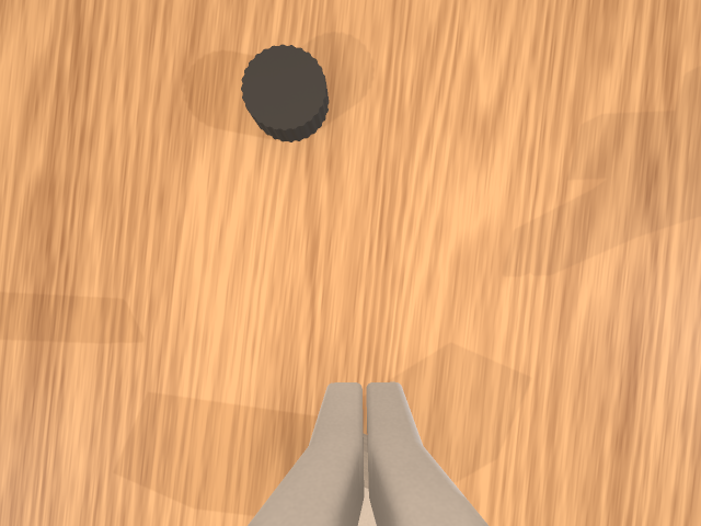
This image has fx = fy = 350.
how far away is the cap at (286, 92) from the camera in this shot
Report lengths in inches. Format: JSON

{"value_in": 5.1}

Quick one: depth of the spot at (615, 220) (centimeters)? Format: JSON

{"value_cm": 14.0}

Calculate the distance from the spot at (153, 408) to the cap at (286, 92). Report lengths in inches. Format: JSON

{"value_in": 5.3}

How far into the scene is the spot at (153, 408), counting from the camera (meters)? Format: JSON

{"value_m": 0.142}

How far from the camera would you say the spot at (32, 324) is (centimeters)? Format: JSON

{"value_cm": 14.3}

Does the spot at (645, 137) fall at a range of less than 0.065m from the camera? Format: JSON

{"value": false}

